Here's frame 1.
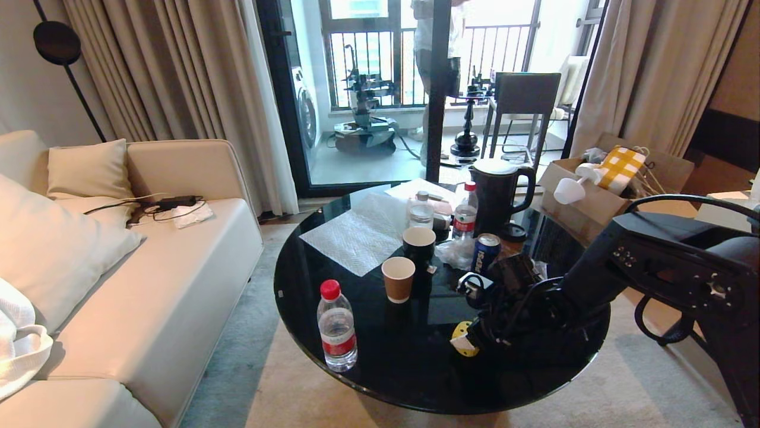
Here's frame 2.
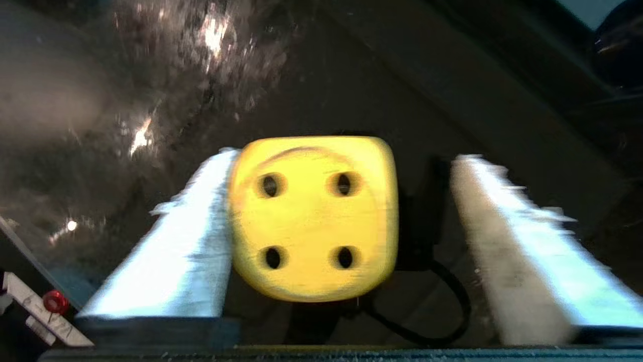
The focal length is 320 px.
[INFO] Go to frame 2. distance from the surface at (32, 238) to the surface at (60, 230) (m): 0.013
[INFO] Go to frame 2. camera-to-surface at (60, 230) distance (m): 0.144
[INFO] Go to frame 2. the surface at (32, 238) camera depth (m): 0.145
